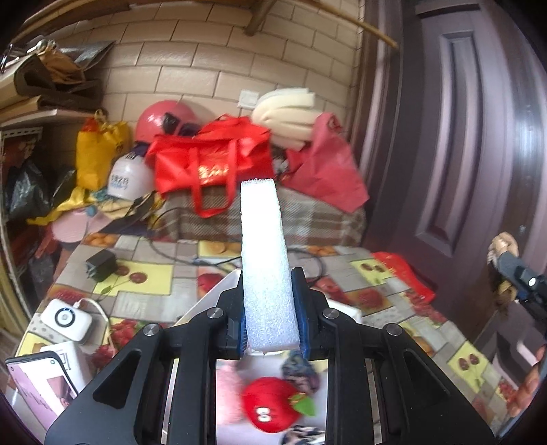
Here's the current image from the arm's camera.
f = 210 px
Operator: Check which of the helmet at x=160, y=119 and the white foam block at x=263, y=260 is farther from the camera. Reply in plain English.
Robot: Of the two, the helmet at x=160, y=119 and the white foam block at x=263, y=260, the farther is the helmet.
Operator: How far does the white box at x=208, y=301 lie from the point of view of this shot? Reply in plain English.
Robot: The white box at x=208, y=301 has a depth from the camera of 30.0cm.
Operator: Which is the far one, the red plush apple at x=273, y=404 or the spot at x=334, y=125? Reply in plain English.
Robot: Of the red plush apple at x=273, y=404 and the spot at x=334, y=125, the more remote from the camera is the spot at x=334, y=125.
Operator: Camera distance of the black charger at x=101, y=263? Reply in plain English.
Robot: In this image, the depth of the black charger at x=101, y=263 is roughly 29.2cm.
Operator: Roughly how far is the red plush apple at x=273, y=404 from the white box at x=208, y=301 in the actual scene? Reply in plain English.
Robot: The actual distance between the red plush apple at x=273, y=404 and the white box at x=208, y=301 is close to 19.0cm.
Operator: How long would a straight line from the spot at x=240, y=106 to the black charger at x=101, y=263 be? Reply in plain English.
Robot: The 3D distance between the spot at x=240, y=106 and the black charger at x=101, y=263 comes to 80.9cm.
